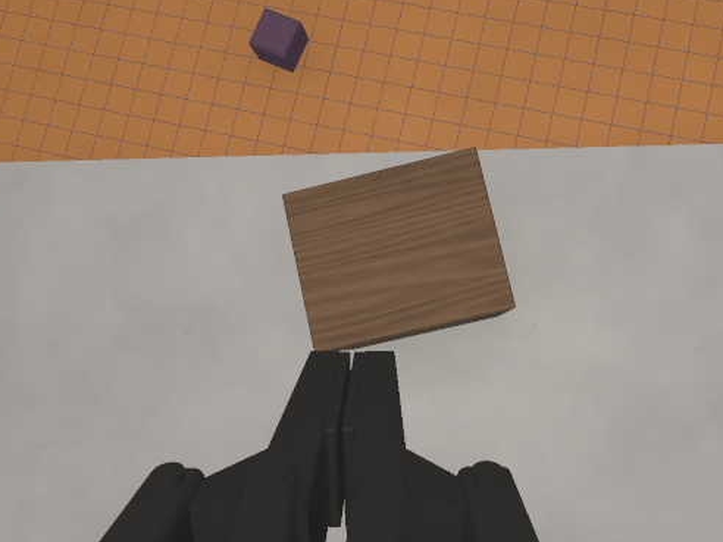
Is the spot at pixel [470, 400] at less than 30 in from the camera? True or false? true
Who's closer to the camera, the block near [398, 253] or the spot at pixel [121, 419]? The block near [398, 253] and the spot at pixel [121, 419] differ in depth, and the closer of them is the block near [398, 253].
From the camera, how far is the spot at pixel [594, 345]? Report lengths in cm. Along the camera's viewing axis, the spot at pixel [594, 345] is 29.3 cm out.
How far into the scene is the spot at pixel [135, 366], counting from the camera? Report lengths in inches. The distance from the camera to the spot at pixel [135, 366] is 12.9 in.
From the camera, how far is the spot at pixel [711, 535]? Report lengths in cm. In this image, the depth of the spot at pixel [711, 535] is roughly 27.5 cm.
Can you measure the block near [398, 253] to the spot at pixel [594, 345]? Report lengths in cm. The actual distance between the block near [398, 253] and the spot at pixel [594, 345] is close to 13.1 cm.
